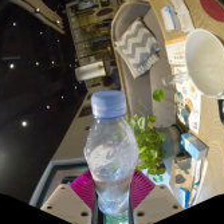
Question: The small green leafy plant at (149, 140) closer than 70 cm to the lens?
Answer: yes

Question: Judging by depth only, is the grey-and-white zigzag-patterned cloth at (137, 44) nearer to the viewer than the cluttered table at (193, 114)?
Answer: no

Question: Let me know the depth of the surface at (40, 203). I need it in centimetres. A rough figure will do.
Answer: 112 cm

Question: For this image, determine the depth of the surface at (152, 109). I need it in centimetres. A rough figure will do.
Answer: 142 cm

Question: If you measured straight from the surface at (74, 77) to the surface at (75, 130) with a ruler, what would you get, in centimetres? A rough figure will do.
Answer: 312 cm

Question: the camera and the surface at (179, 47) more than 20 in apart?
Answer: no

